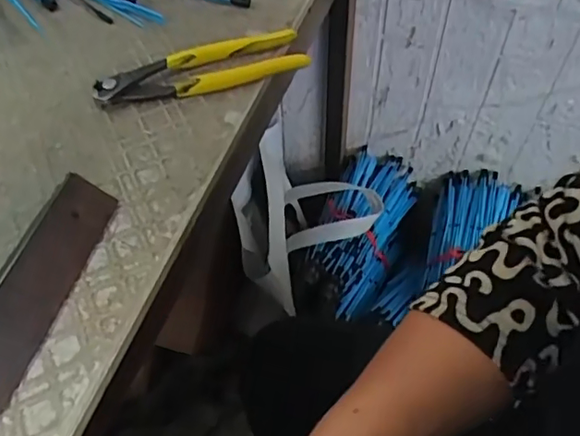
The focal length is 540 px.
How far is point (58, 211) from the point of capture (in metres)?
0.33

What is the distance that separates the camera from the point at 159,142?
1.272ft

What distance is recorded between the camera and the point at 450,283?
1.034 feet

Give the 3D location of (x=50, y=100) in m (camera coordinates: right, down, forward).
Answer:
(-0.189, -0.093, 0.424)

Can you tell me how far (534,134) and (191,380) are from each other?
649 mm

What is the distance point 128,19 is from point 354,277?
1.453 feet

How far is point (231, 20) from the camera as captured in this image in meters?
0.47

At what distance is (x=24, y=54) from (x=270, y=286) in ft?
1.21

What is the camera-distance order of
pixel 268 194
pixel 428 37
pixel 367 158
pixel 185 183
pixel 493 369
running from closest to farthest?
pixel 493 369 → pixel 185 183 → pixel 428 37 → pixel 268 194 → pixel 367 158

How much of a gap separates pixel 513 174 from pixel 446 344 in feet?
2.11

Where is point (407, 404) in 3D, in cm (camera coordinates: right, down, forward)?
(6.1, 9.7, 28.1)

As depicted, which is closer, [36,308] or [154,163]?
[36,308]

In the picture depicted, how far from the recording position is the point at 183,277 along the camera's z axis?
0.82m

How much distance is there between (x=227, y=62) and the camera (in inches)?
17.18

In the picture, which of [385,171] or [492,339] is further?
[385,171]

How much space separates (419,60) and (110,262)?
1.904 ft

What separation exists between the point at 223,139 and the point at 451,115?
1.702 ft

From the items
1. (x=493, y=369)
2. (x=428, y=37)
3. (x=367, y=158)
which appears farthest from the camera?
(x=367, y=158)

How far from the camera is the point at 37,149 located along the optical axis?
1.271 ft

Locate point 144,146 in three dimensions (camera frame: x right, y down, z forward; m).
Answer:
(-0.104, -0.051, 0.386)

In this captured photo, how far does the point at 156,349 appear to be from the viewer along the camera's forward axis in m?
0.77

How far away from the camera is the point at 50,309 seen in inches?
12.02

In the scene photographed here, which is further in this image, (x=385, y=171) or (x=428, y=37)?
(x=385, y=171)
